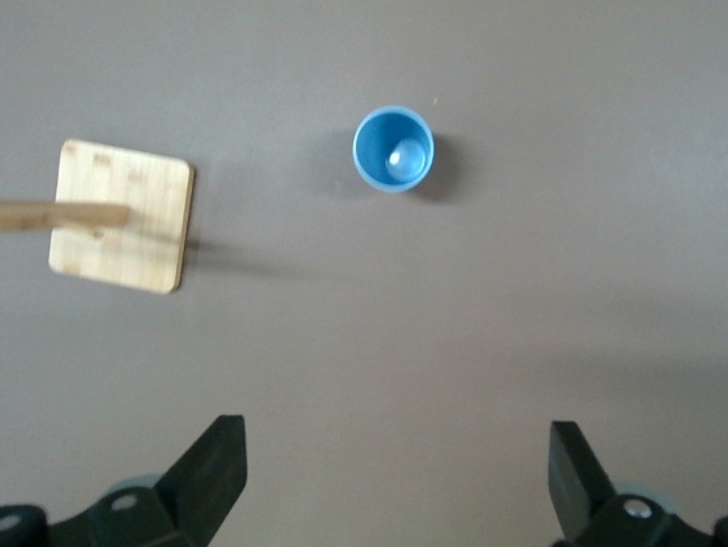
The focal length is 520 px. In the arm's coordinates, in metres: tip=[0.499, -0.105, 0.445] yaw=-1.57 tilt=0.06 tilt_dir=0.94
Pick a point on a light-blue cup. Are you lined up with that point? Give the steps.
Light-blue cup: pixel (392, 142)
Where the gripper would land: (442, 288)
Gap right in the image ~ -0.052 m
Gap up in the image ~ 0.166 m
Image right, in the arm's axes = (cos(yaw), sin(yaw)) = (cos(-1.57), sin(-1.57)) = (0.001, -1.000)
Image up, in the arm's axes = (-sin(yaw), cos(yaw)) = (1.000, 0.001)
Move = gap right * image right + gap up * image up = -0.052 * (0.001, -1.000) + 0.166 * (1.000, 0.001) = (0.166, 0.052) m
New position = tip + move = (0.499, -0.105) + (0.166, 0.052) = (0.665, -0.053) m
Distance to move = sqrt(0.166**2 + 0.052**2) = 0.174 m
Lined up (within 0.02 m)? 0.174 >= 0.02, so no
